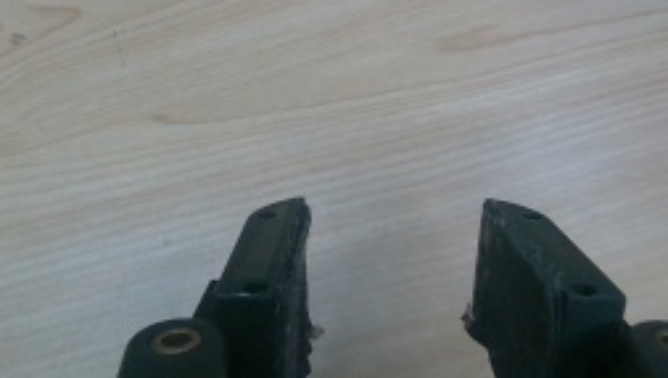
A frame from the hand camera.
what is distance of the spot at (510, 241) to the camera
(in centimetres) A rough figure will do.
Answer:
roughly 9cm
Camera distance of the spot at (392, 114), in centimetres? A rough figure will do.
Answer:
roughly 17cm
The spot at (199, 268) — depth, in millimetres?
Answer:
roughly 151mm
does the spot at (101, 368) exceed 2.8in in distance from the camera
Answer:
yep
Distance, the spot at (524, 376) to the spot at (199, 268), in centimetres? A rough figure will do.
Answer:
roughly 9cm
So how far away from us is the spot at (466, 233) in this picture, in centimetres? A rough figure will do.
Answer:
roughly 15cm
